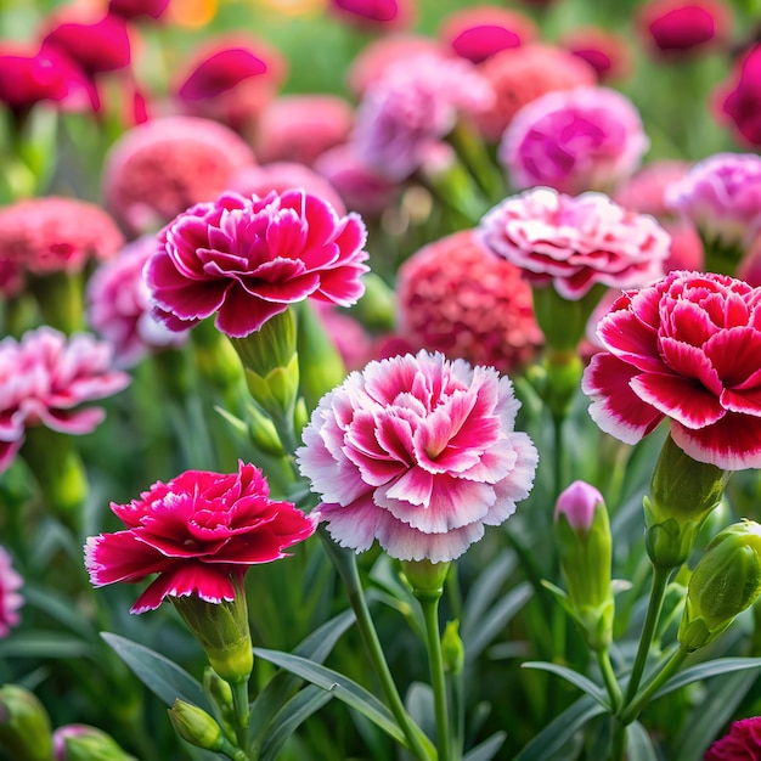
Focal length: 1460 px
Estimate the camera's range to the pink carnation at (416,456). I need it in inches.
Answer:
Roughly 12.3 inches.
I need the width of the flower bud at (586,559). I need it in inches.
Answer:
Roughly 0.5 inches.
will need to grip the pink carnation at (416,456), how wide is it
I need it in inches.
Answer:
Roughly 2.0 inches.
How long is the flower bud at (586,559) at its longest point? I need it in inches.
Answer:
Roughly 1.7 inches.
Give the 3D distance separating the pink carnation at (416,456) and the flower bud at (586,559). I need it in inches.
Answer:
Roughly 2.9 inches.
